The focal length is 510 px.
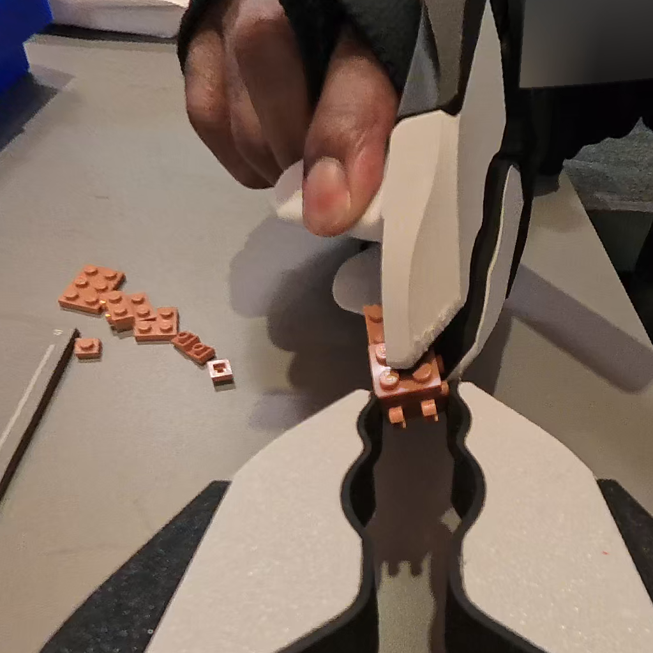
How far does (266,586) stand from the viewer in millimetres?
70

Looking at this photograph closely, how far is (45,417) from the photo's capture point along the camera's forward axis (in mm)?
202

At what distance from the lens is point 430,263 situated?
12.1 cm

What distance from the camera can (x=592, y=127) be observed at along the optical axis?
0.346m

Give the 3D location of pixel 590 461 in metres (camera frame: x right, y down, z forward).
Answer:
(0.112, 0.057, 0.195)

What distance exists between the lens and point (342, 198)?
0.129 meters

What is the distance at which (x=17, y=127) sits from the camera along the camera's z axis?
330mm

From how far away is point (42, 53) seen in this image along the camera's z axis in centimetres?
38.7

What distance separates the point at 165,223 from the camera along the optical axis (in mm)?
284

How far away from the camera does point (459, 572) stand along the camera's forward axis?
6.7 centimetres
